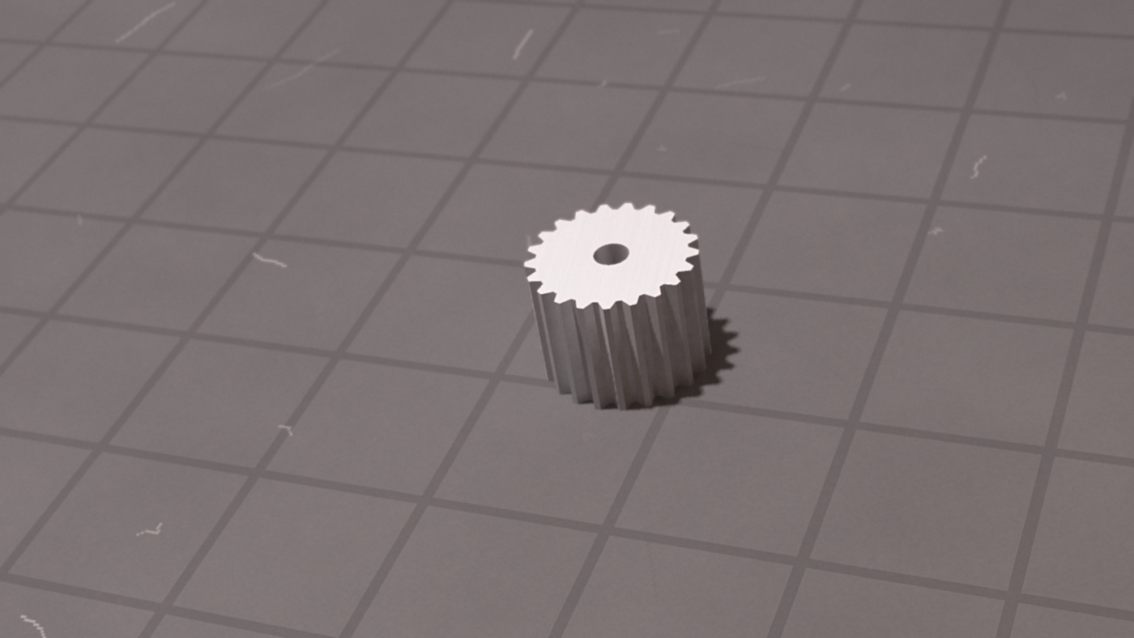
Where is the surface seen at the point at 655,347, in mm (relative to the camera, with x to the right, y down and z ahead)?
(14, 5, 304)

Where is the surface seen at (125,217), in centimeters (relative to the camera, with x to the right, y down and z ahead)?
(-8.8, -2.0, 37.7)

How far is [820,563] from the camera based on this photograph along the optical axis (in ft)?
0.907

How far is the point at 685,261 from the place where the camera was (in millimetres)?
304

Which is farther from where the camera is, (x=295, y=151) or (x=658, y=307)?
(x=295, y=151)

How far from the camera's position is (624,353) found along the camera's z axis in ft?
0.998

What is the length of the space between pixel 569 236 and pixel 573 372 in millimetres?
23

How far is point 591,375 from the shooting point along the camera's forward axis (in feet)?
1.004

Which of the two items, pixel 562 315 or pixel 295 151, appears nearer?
pixel 562 315

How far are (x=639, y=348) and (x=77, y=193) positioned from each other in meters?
0.144

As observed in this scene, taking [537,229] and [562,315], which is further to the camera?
[537,229]

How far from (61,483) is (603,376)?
0.093m

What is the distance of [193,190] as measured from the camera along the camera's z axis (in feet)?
1.252

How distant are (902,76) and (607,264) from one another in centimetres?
9.7

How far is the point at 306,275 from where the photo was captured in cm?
35.2

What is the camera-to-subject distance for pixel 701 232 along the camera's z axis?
345 millimetres

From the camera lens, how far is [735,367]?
0.314 metres
